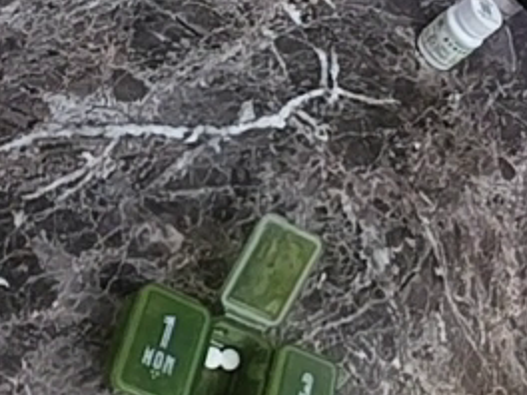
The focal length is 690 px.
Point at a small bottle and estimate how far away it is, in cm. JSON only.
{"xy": [458, 30], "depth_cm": 39.3}
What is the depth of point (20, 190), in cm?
24.1
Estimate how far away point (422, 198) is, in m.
0.36
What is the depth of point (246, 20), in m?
0.34
